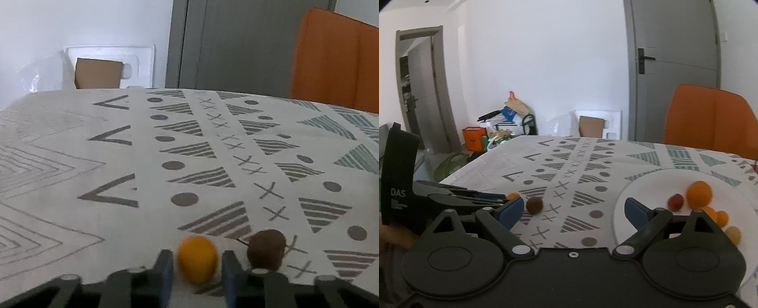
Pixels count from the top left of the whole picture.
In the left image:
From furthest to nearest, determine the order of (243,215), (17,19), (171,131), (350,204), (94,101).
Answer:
1. (17,19)
2. (94,101)
3. (171,131)
4. (350,204)
5. (243,215)

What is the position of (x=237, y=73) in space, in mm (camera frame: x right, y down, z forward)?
(259, -446, 1627)

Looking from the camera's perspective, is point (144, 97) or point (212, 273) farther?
point (144, 97)

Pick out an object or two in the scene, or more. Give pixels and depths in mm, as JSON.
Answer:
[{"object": "brown round fruit", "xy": [266, 249], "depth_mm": 163}, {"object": "small orange fruit", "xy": [197, 258], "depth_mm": 148}]

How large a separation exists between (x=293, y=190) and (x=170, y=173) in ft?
0.322

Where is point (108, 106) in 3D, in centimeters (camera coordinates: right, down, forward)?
(-9.4, -5.6, 34.6)

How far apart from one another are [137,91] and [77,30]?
4.178 ft

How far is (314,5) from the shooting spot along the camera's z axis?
1.466m

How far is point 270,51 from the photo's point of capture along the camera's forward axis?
1586 millimetres

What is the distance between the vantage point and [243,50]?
156.6 centimetres

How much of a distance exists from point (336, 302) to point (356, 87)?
0.779 m

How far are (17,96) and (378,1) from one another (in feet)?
6.365

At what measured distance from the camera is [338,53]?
653 mm

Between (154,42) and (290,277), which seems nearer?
(290,277)

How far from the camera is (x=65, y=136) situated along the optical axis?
0.914ft

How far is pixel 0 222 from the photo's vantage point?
0.574 feet

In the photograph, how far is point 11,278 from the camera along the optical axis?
0.457 feet

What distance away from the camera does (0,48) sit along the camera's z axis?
1373 millimetres
